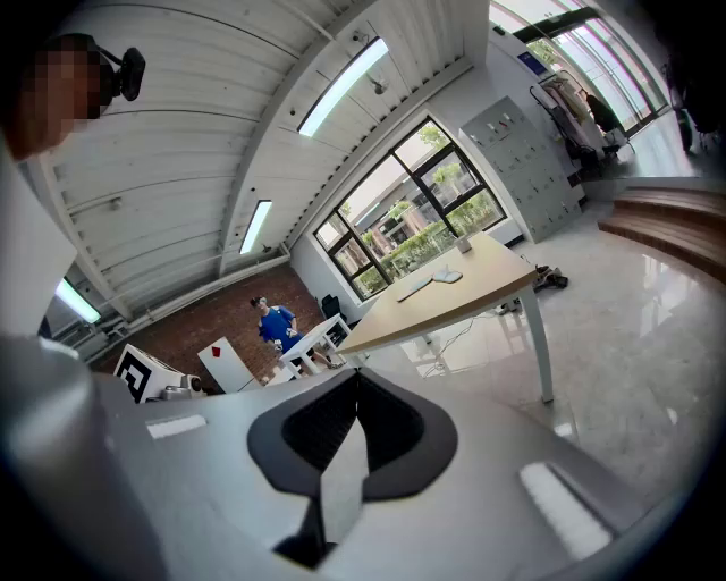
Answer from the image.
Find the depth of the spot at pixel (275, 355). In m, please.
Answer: 3.26
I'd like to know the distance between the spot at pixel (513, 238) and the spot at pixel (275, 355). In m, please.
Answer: 4.94
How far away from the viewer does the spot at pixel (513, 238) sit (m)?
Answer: 2.11
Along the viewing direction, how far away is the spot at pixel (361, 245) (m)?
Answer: 3.62
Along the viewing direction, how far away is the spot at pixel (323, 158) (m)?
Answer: 2.33
